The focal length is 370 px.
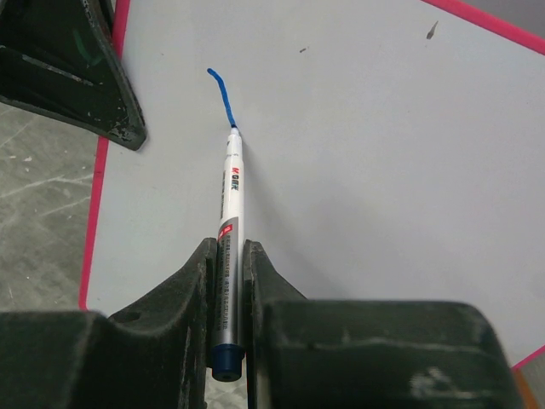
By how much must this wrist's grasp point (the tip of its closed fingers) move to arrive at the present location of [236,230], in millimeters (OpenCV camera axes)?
(1, -7, 2)

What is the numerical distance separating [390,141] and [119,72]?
151 mm

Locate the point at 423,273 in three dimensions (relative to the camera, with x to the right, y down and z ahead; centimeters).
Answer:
(11.7, 5.4, 29.4)

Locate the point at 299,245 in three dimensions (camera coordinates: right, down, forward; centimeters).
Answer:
(1.9, 3.0, 26.8)

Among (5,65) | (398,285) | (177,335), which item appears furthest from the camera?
(398,285)

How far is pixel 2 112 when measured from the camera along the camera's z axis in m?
0.332

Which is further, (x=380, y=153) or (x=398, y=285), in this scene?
(x=398, y=285)

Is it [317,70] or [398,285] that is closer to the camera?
[317,70]

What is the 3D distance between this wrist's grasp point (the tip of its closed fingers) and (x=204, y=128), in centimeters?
8.6

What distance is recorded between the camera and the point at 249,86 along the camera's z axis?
0.632 feet

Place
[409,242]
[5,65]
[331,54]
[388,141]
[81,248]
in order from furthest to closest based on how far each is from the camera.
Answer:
[81,248]
[409,242]
[388,141]
[331,54]
[5,65]

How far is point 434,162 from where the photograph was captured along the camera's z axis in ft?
0.754

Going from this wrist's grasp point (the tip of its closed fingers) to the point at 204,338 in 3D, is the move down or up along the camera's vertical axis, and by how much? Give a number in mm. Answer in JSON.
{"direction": "down", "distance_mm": 18}

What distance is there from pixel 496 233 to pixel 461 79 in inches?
4.99

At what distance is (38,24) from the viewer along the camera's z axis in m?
0.146

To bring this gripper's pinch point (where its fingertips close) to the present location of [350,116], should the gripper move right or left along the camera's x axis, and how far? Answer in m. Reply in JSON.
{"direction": "right", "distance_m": 0.058}

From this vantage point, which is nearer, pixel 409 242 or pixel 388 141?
pixel 388 141

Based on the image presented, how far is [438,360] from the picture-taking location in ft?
0.105

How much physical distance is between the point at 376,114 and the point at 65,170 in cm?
28.8

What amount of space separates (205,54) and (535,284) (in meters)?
0.305

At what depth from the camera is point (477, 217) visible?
260 mm

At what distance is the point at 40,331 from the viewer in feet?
0.106

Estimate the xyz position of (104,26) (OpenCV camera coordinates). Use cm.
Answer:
(-7.6, -8.0, 16.0)

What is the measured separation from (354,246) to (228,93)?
0.473 ft

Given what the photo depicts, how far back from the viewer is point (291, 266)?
0.924 feet

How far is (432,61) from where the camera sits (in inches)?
7.53

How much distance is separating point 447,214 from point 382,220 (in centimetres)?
4.3
